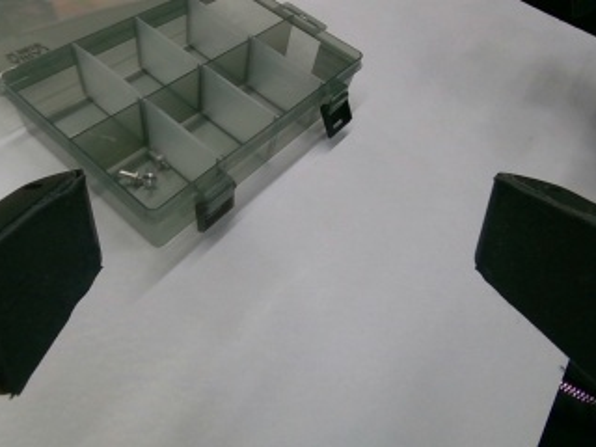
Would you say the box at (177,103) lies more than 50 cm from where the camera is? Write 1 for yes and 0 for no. 0
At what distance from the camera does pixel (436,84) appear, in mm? 366 mm
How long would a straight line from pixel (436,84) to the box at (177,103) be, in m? 0.233 m
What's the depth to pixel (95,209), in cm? 22.6 cm
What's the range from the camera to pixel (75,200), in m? 0.079 m
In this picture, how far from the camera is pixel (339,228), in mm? 257 mm
